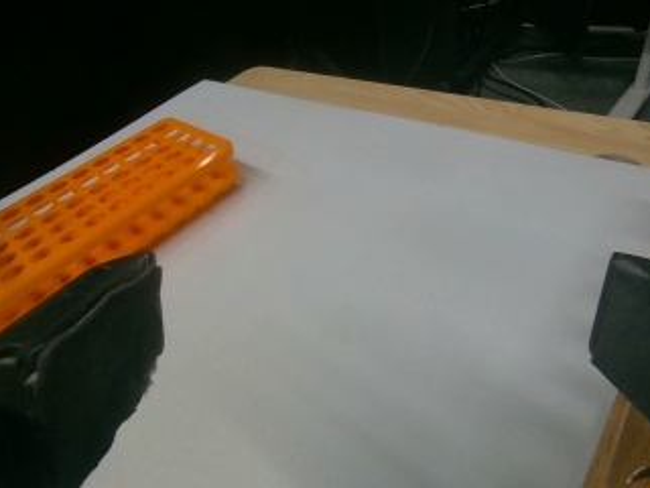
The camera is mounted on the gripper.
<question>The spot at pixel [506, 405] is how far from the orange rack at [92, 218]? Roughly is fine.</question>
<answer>Straight line: 33cm.</answer>
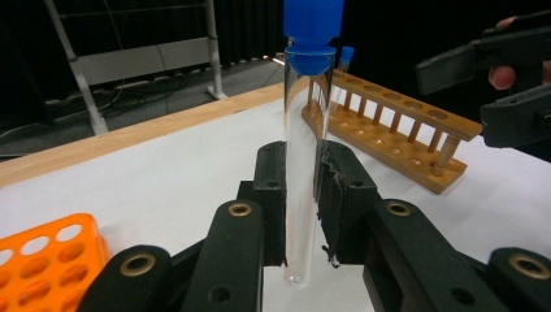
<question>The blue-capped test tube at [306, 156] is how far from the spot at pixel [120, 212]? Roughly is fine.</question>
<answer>Straight line: 29cm.</answer>
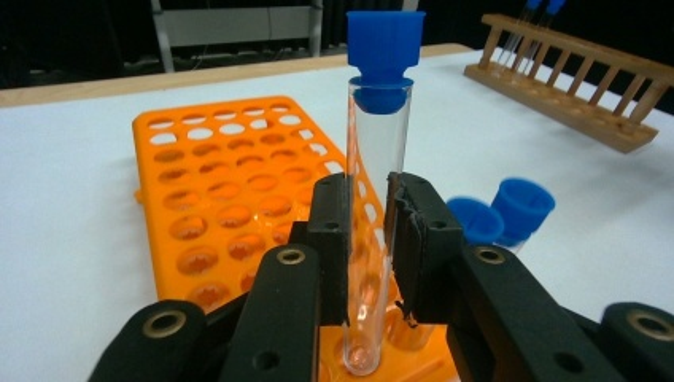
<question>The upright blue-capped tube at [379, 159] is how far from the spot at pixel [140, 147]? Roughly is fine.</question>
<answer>Straight line: 20cm.</answer>
